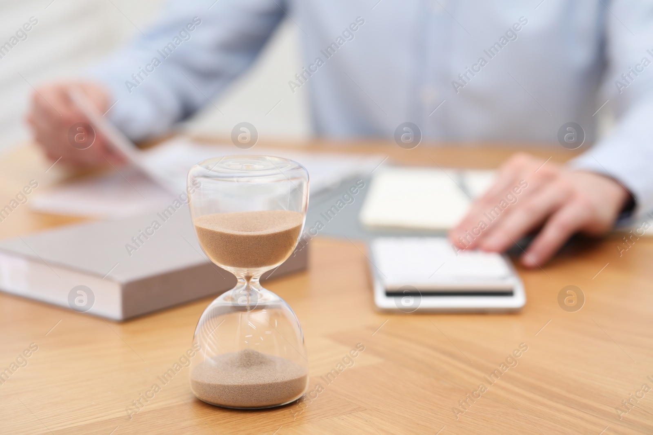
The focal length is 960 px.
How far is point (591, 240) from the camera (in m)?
0.792
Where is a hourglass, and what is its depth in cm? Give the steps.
Pixel: (248, 310)
Endpoints: (248, 156), (250, 408)
Size in the image = √((250 − 248)² + (408 − 156)²) = 252 px
Real size ≈ 13.8 cm
Depth = focal length × real size / size in the image = 960 × 13.8 / 252 = 52.6 cm
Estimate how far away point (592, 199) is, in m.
0.762
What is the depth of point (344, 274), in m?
0.703
